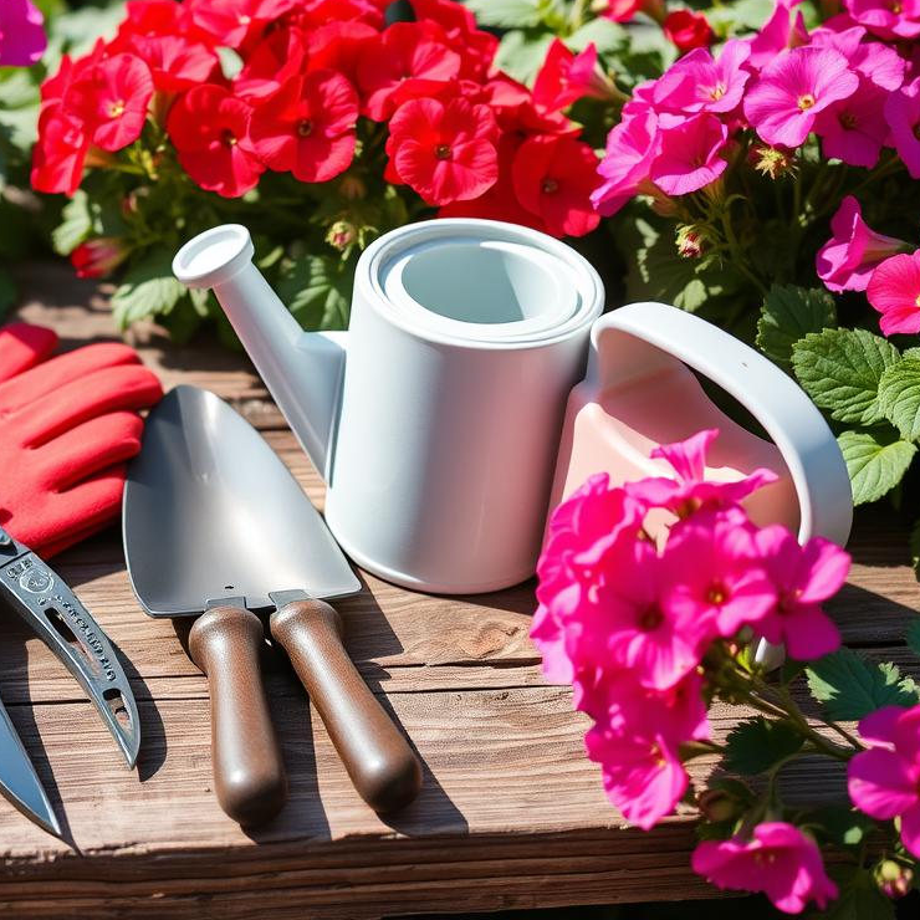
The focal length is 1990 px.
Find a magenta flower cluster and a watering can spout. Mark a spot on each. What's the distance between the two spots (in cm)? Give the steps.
Magenta flower cluster: at (668, 611), depth ≈ 69.7 cm
Watering can spout: at (270, 335), depth ≈ 86.6 cm
Gap in the image plane ≈ 17.2 cm
Depth gap = 86.6 - 69.7 = 16.9 cm
Straight-line distance = √(gap in the image plane² + depth gap²) = √(17.2² + 16.9²) = 24.1 cm
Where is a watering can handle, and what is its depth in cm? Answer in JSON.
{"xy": [741, 381], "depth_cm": 74.0}
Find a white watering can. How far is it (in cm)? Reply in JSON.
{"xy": [504, 399], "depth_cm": 81.3}
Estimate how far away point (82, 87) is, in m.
0.986
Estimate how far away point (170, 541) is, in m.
0.881
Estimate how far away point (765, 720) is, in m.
0.770
